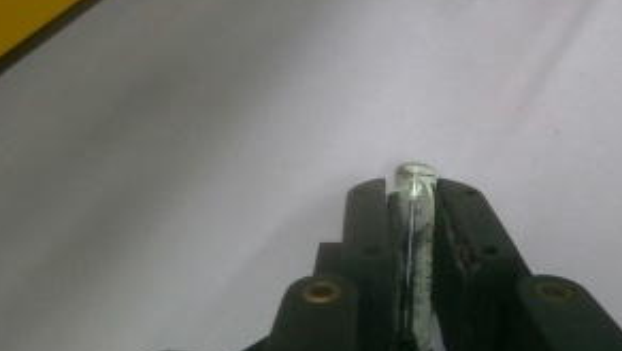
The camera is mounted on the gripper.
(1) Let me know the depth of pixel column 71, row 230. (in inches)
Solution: 4.7 inches
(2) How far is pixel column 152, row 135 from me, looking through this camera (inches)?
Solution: 5.1 inches
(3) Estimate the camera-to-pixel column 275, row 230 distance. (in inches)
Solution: 4.5 inches
